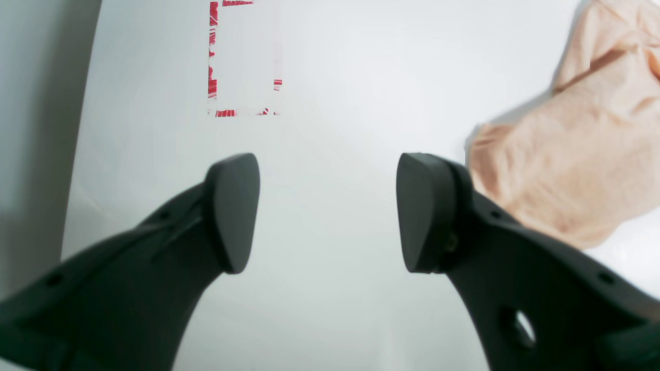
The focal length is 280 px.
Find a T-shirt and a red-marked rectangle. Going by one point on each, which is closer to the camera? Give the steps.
T-shirt: pixel (577, 155), depth ≈ 27.9 cm
Red-marked rectangle: pixel (242, 56), depth ≈ 32.4 cm
Depths: 27.9 < 32.4
Closer: T-shirt
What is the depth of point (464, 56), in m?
0.314
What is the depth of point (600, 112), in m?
0.288
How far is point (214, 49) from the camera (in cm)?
32.8
